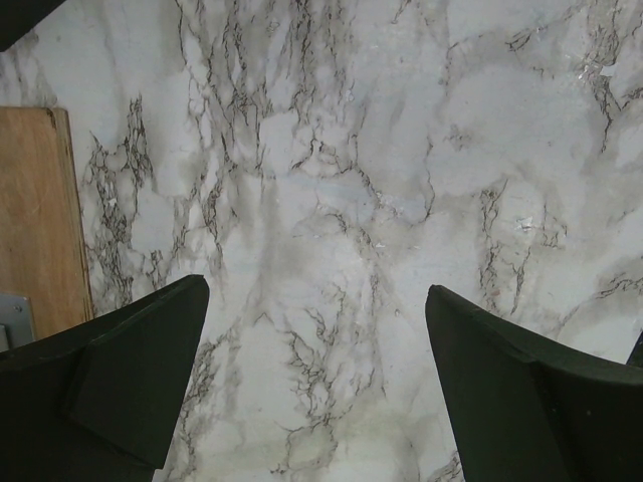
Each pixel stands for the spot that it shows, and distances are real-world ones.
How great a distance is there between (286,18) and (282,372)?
0.264 m

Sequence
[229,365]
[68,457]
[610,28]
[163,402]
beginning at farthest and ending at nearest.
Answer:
[229,365] > [610,28] > [163,402] > [68,457]

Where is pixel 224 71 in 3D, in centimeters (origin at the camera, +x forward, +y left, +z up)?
(27.5, 7.0, 12.2)

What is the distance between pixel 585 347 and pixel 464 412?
0.677ft

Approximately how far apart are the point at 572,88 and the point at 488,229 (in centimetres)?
9.3

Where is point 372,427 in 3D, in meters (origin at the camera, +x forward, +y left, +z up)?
(0.317, -0.039, -0.147)

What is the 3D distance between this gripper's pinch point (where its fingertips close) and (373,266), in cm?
14.0

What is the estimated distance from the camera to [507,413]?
78mm

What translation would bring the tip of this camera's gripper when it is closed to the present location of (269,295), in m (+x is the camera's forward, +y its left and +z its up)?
(0.162, 0.037, -0.021)

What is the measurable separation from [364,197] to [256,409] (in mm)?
210

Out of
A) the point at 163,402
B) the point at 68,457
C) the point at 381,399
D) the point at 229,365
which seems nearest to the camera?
the point at 68,457

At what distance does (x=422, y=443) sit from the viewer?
30.9 centimetres

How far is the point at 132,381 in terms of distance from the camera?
9.7 cm

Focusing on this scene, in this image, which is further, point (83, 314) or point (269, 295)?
point (83, 314)

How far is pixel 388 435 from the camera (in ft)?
1.034

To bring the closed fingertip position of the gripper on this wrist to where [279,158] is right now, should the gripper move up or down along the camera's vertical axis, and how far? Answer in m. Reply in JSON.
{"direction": "up", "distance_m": 0.081}

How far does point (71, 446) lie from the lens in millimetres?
75

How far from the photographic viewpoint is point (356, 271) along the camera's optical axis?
28.7 cm

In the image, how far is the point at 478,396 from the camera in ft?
0.308

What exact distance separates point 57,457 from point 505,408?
3.46 inches

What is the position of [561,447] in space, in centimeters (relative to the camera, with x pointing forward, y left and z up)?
(6.2, -3.8, -3.2)

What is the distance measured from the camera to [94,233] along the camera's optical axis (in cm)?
34.2

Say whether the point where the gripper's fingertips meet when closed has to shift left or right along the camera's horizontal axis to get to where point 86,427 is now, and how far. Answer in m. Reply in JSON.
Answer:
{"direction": "left", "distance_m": 0.042}

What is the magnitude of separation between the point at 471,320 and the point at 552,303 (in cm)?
19.4

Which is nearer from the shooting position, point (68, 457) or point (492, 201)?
point (68, 457)

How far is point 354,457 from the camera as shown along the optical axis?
1.082ft

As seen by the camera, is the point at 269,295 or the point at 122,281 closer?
the point at 269,295
